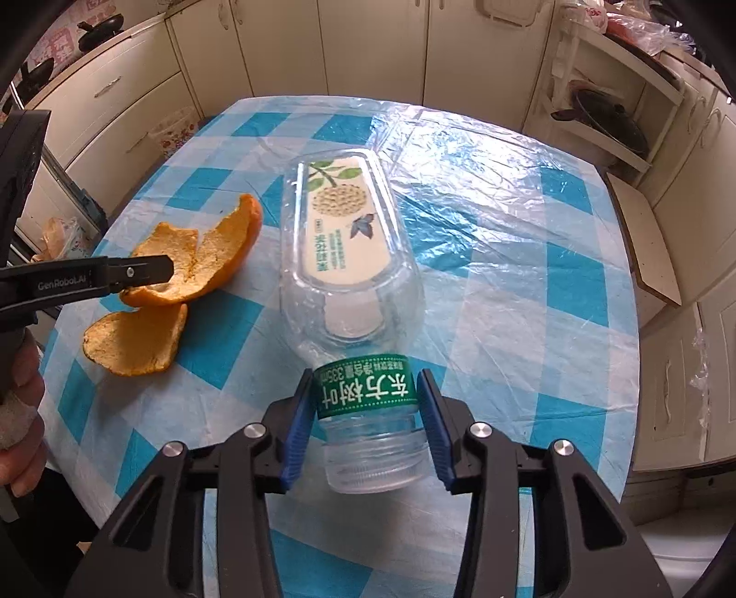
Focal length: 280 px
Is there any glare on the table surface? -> Yes, bright light reflects off the shiny covering, mostly towards the far side of the table.
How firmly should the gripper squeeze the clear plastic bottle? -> Gently, to avoid crushing it
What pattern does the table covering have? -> It has a blue and white checked pattern.
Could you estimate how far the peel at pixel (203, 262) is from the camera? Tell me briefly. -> 15.6 centimeters or so.
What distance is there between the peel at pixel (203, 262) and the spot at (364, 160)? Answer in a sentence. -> It's about 11.6 centimeters.
